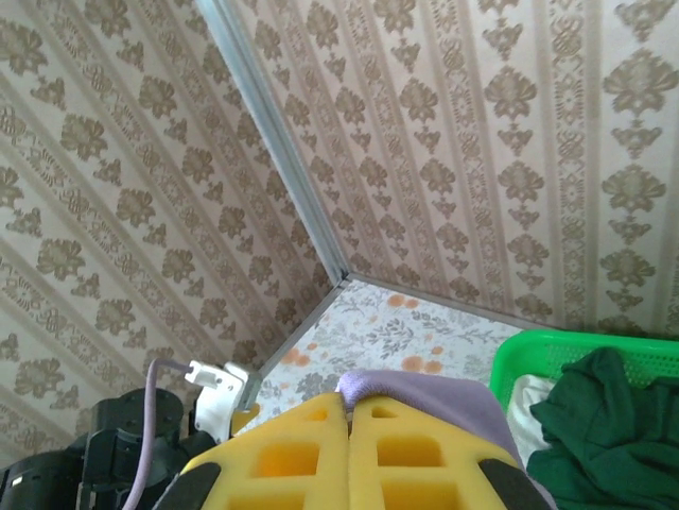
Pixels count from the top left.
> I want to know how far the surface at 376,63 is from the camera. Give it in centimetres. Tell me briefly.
The z-distance from the camera to the surface at 376,63 is 64.0 cm.
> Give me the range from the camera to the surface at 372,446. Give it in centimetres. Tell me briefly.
The surface at 372,446 is at a depth of 6.7 cm.
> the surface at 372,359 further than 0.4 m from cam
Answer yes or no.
yes
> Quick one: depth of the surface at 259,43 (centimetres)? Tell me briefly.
The camera is separated from the surface at 259,43 by 77.0 cm.
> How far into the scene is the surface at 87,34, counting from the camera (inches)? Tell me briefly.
The z-distance from the camera to the surface at 87,34 is 24.5 in.
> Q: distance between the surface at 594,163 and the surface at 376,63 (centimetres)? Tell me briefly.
The surface at 594,163 and the surface at 376,63 are 34.5 cm apart.
